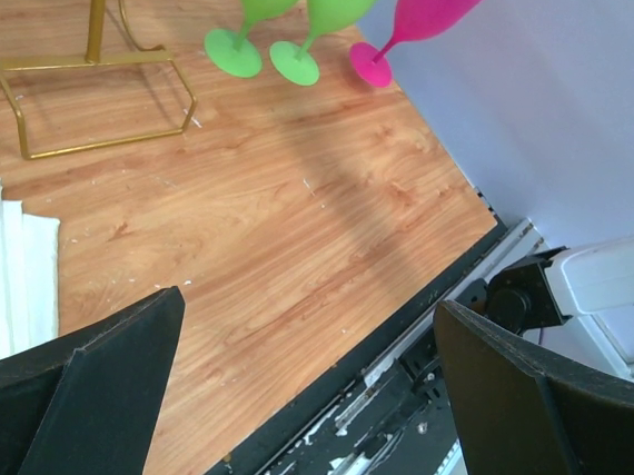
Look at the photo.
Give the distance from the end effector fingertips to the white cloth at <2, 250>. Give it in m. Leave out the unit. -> 0.269
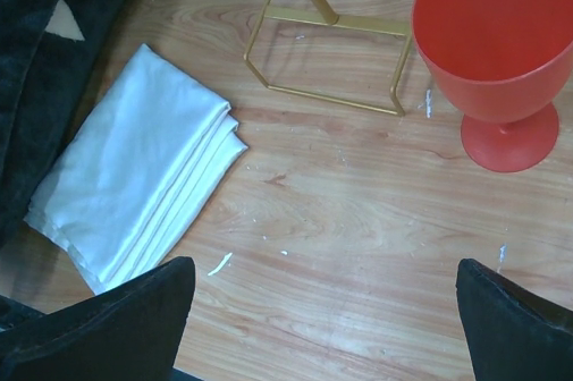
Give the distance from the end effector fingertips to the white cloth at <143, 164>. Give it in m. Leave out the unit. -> 0.392
